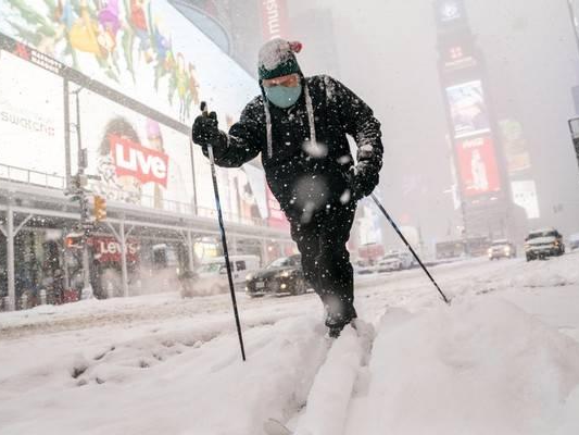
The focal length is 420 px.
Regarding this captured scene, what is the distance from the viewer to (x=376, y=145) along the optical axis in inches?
99.0

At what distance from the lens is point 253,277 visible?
12487mm

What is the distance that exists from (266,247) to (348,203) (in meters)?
36.6

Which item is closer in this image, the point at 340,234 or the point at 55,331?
the point at 340,234

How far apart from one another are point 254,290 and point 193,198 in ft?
82.4

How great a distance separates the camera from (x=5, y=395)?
2097 mm

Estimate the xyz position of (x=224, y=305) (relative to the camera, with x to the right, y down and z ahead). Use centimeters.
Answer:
(-147, 198, 944)

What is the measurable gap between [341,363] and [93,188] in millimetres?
25933

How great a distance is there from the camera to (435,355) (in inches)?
55.4

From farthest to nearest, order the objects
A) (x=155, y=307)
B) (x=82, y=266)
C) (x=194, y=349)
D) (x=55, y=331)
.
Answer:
(x=82, y=266), (x=155, y=307), (x=55, y=331), (x=194, y=349)

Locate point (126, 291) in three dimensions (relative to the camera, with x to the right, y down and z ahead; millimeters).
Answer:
(-7749, 3539, 19870)

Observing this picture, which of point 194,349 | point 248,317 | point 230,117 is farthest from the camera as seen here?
point 230,117

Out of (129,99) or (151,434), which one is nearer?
(151,434)

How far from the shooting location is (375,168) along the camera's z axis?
2.40 meters

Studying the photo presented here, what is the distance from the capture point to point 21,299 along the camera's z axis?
1805 cm

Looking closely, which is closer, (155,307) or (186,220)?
(155,307)

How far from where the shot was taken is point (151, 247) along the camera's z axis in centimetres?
2712

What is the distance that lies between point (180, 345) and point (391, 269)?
26.8 metres

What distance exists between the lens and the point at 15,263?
1942cm

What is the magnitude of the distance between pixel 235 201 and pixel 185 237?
1602 cm

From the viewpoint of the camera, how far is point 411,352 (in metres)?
1.46

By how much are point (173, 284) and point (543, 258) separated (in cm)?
2046

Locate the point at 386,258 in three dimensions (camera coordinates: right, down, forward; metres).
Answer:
(7.01, 2.95, 30.09)
